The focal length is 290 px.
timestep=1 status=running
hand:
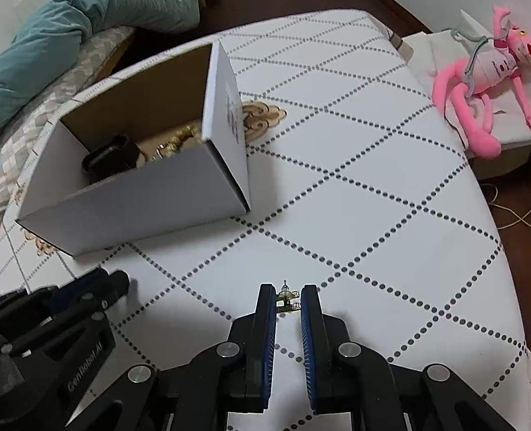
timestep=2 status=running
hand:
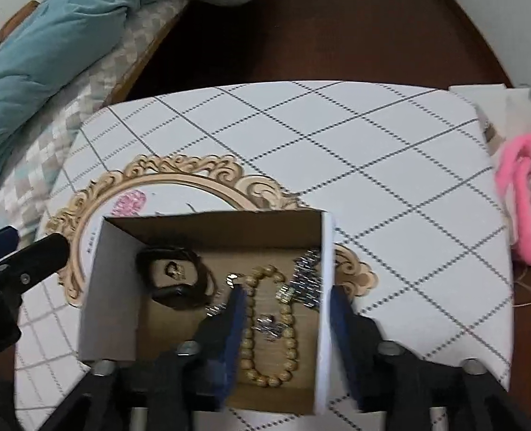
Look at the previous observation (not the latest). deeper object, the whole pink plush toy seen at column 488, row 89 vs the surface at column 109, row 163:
whole pink plush toy seen at column 488, row 89
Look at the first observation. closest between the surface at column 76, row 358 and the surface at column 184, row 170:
surface at column 76, row 358
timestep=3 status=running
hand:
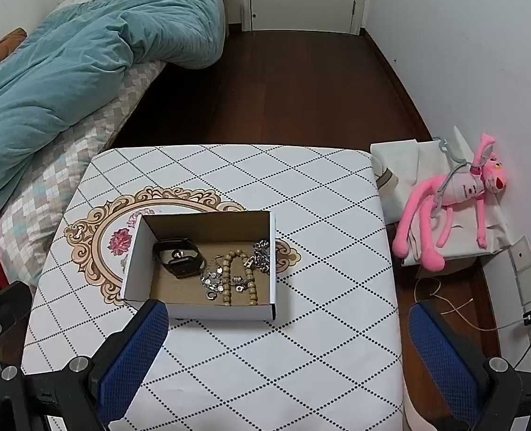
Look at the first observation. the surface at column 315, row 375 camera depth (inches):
2.6
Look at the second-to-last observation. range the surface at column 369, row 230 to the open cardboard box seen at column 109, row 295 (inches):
8.7
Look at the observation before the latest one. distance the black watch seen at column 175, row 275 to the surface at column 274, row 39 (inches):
45.5
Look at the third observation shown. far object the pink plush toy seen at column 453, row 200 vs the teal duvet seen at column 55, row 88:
pink plush toy
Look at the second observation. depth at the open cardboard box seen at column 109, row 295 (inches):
8.2
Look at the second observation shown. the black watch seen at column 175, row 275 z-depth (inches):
9.7
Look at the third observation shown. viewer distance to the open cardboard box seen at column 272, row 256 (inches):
12.6
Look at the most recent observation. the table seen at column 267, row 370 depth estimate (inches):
12.2
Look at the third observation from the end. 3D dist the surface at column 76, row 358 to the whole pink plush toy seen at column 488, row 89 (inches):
31.5
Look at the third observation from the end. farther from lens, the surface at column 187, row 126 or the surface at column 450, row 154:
surface at column 187, row 126
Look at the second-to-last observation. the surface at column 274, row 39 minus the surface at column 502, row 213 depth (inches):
34.1
